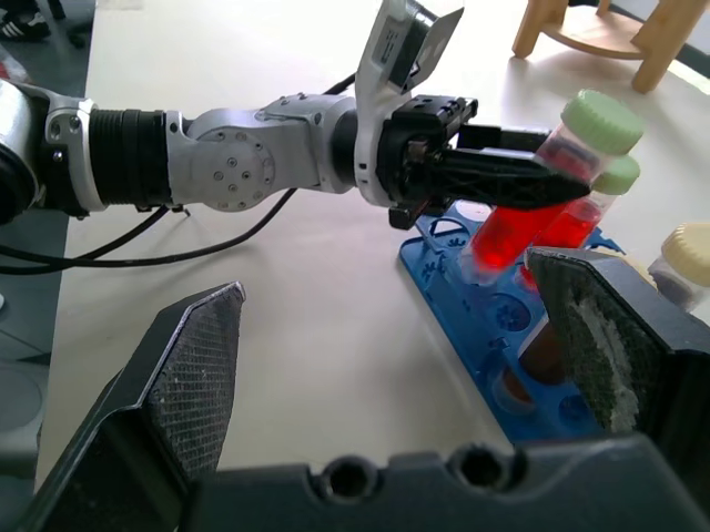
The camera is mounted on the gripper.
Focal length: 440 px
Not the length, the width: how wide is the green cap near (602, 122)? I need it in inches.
Roughly 1.3 in.
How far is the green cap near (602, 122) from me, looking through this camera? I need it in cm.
Roughly 18.9 cm.
